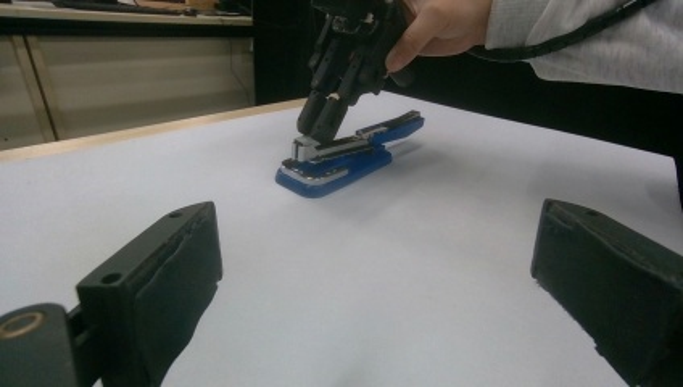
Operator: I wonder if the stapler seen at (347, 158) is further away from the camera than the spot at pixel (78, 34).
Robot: No.
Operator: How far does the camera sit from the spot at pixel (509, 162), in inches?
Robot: 17.1 inches.
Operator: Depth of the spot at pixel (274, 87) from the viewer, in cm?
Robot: 169.6 centimetres.
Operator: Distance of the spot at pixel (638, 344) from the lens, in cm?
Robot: 6.6 centimetres.
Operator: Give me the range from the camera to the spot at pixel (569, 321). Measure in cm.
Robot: 20.8 centimetres.
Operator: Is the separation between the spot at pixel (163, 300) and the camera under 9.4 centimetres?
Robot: Yes.
